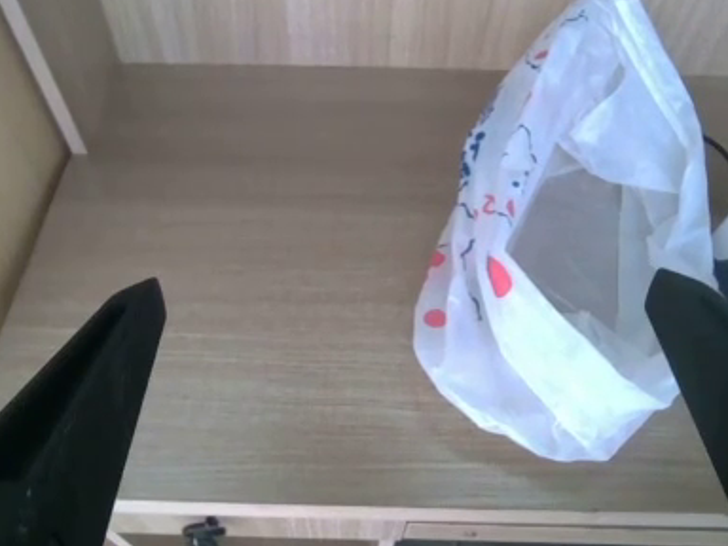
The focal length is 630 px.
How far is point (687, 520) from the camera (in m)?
0.402
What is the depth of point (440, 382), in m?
0.408
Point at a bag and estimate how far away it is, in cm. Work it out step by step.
Position in the image: (571, 254)
Opposite edges: (461, 183), (713, 262)
Apparent span = √((713 − 461)² + (262 − 183)²) = 264 px
Physical span ≈ 20.3 cm
Depth = focal length × physical span ÷ apparent span = 630 × 20.3 ÷ 264 = 48.4 cm
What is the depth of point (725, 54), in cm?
61.8
